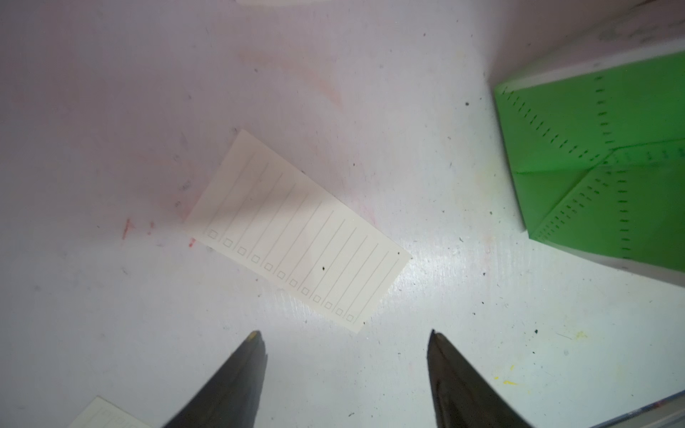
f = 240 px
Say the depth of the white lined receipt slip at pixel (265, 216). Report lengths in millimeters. approx. 155 millimeters
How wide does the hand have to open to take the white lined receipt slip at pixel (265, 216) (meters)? approx. 0.068 meters
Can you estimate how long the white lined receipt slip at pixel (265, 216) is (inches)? approx. 5.4 inches
